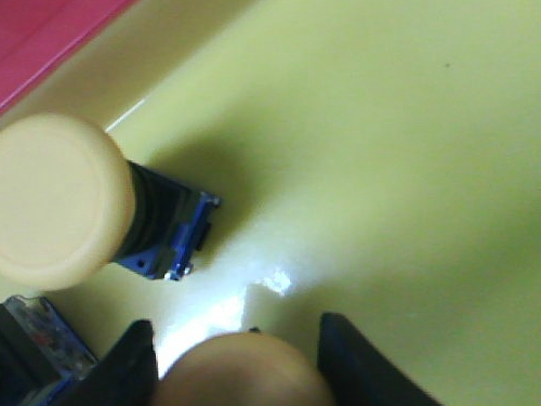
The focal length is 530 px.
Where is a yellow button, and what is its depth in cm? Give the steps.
Location: (51, 196)
Edges: (21, 282), (79, 120)
Apparent size = √((79 - 21)² + (282 - 120)²) = 172 px
Physical size ≈ 3.6 cm
Depth = focal length · physical size / apparent size = 530 · 3.6 / 172 = 11.1 cm
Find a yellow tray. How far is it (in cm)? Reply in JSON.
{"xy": [381, 120], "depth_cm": 17.3}
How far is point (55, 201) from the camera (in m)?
0.111
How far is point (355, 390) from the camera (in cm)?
8.8
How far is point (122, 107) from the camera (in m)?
0.192
